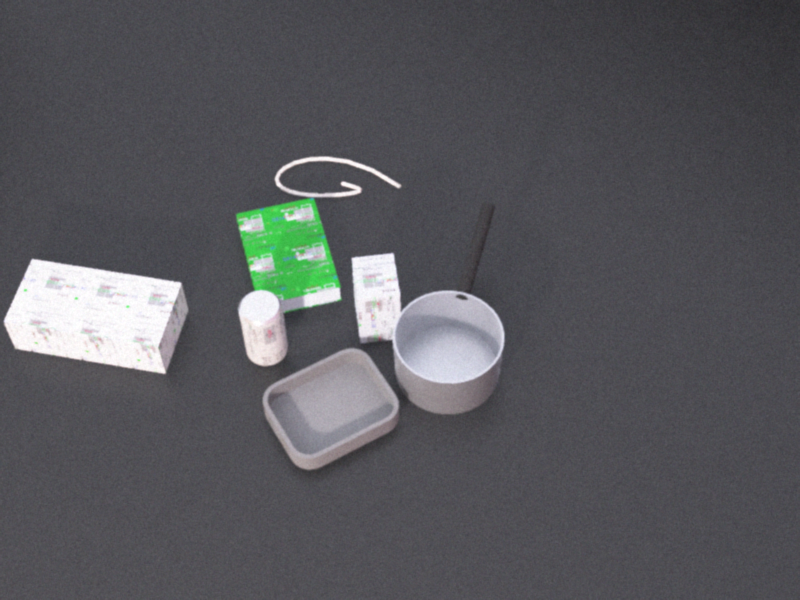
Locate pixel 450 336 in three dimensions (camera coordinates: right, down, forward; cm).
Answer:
(8.1, 5.9, 210.2)

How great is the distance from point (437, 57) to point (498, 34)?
0.438ft

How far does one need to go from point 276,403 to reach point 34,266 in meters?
0.46

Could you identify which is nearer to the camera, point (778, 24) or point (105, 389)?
point (105, 389)

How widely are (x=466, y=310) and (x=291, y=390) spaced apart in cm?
30.4

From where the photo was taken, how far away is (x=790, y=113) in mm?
2383

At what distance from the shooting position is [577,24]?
252.5cm

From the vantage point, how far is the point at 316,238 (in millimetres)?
2181

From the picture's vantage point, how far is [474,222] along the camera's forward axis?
2.24 meters

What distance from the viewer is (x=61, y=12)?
2.56 m

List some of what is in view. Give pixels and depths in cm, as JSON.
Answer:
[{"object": "box", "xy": [376, 296], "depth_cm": 200.2}, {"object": "can", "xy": [263, 327], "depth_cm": 198.6}]

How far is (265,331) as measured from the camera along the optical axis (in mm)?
1996

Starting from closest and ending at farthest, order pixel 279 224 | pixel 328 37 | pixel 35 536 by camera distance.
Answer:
pixel 35 536
pixel 279 224
pixel 328 37

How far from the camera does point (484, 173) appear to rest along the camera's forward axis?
2307 mm

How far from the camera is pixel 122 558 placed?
1889 mm

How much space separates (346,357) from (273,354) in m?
0.12

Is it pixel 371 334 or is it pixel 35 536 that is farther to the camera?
pixel 371 334

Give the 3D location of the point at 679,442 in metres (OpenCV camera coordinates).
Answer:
(0.426, 0.217, 1.989)
